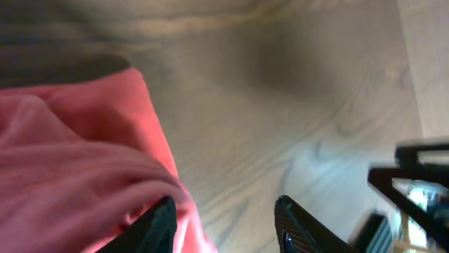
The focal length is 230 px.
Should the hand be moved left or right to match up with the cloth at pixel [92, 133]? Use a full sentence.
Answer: To grasp the cloth at pixel [92, 133], the jaws have to slide left.
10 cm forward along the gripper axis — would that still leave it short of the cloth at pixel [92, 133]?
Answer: No
